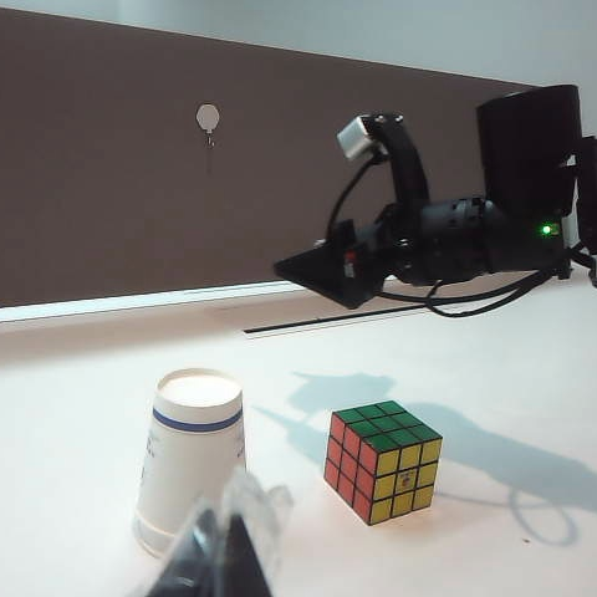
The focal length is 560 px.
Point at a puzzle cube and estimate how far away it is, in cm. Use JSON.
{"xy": [383, 453], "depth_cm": 36.9}
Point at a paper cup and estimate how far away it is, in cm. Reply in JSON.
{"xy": [195, 440], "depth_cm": 32.3}
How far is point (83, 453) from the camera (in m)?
0.44
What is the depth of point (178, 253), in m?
0.74
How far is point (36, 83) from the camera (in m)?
0.60
